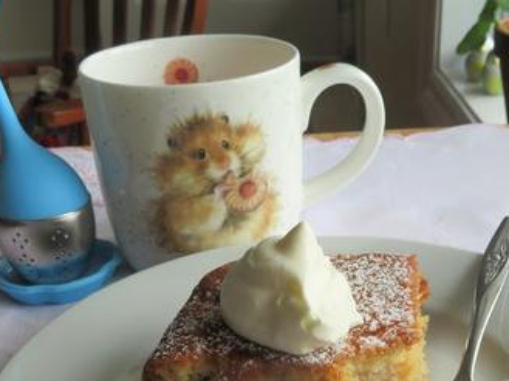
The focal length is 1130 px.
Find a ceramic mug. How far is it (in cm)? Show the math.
Position in the image: (209, 140)
Edges: (98, 155), (382, 118)
Size in pixels = sqrt((382 - 98)^2 + (155 - 118)^2) = 286 px
Real size: about 10.9 cm
Depth = focal length * real size / size in pixels = 1130 * 10.9 / 286 = 43.1 cm
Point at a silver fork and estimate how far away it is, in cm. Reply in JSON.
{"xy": [478, 324], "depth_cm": 39.0}
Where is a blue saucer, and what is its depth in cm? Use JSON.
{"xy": [59, 291], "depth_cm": 44.2}
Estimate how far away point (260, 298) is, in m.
0.35
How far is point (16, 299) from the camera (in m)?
0.45
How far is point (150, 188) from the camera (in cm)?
42.4
